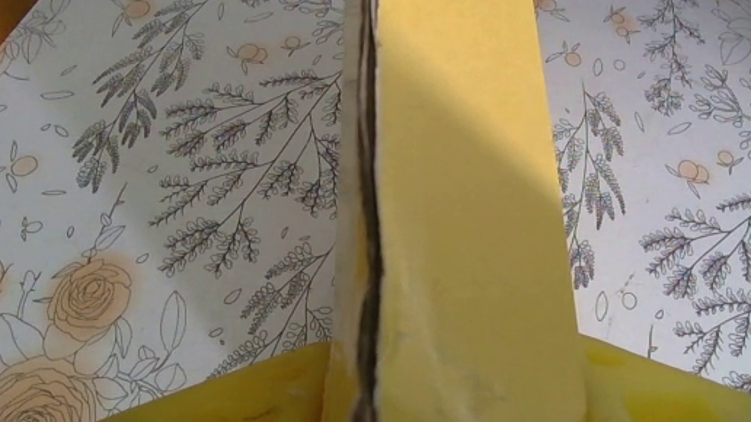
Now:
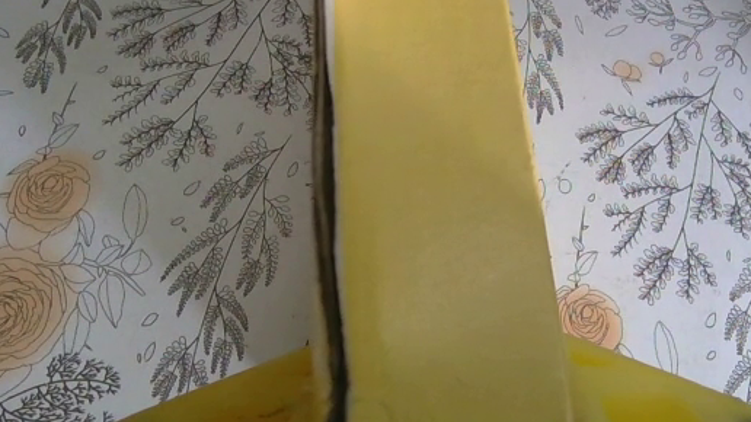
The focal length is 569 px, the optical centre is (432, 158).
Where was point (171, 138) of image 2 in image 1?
[214, 242]
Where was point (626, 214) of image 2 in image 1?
[700, 334]
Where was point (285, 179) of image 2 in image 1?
[329, 288]
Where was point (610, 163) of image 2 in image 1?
[679, 275]
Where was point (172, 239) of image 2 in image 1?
[209, 352]
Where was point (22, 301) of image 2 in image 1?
[51, 418]
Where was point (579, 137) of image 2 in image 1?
[644, 245]
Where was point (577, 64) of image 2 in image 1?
[638, 165]
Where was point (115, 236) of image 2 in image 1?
[151, 347]
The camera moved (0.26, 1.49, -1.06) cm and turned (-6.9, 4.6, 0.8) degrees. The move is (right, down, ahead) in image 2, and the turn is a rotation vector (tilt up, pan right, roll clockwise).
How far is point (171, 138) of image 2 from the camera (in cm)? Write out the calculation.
Match in image 1: (214, 242)
Lens distortion: small
With the camera's turn undone = (214, 242) rotated by (6.9, -4.6, -0.8) degrees = (163, 178)
Shift in y = 178 − 138 = 40 px
Pixels from centre = 178 − 158 = 20 px
Depth = (focal length × move down − pixels from centre × move ahead) / shift = (569 × 1.49 − 20 × (-1.06)) / 40 = (847.81 − (-21.2)) / 40 = 869.01 / 40 = 21.7 cm
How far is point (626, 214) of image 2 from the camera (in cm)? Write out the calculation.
Match in image 1: (700, 334)
Lens distortion: small
With the camera's turn undone = (700, 334) rotated by (6.9, -4.6, -0.8) degrees = (641, 254)
Shift in y = 254 − 214 = 40 px
Pixels from centre = 254 − 158 = 96 px
Depth = (focal length × move down − pixels from centre × move ahead) / shift = (569 × 1.49 − 96 × (-1.06)) / 40 = (847.81 − (-101.76)) / 40 = 949.57 / 40 = 23.7 cm
